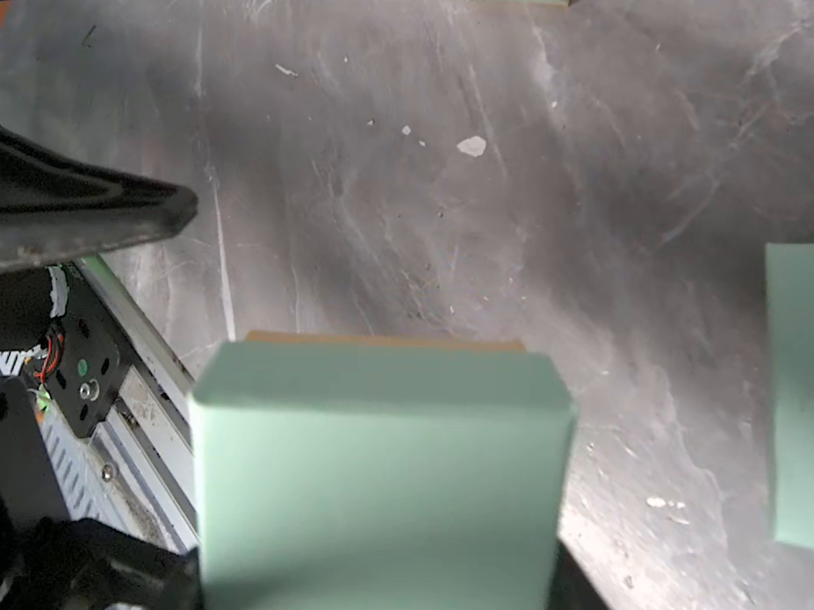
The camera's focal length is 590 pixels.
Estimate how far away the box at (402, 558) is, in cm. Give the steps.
True size ≈ 4.9 cm
Opposite edges: (199, 558), (556, 558)
Size in the image = 556 - 199 = 357 px
Distance = focal length × true size / size in the image = 590 × 4.9 / 357 = 8.1 cm
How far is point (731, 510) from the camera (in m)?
0.196
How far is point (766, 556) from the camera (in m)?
0.190
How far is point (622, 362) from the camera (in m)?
0.219
